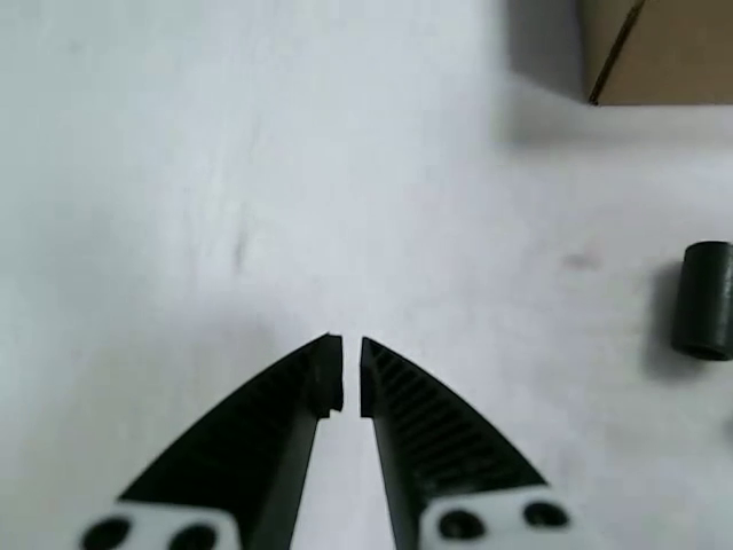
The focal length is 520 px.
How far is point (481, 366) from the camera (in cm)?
17.0
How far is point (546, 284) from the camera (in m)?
0.18
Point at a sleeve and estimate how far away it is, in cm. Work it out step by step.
Position in the image: (701, 300)
Endpoints: (700, 242), (700, 359)
Size in pixels = 359 − 242 = 117 px
Real size ≈ 3.6 cm
Distance = focal length × real size ÷ size in pixels = 520 × 3.6 ÷ 117 = 16.0 cm
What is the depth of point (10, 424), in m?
0.18
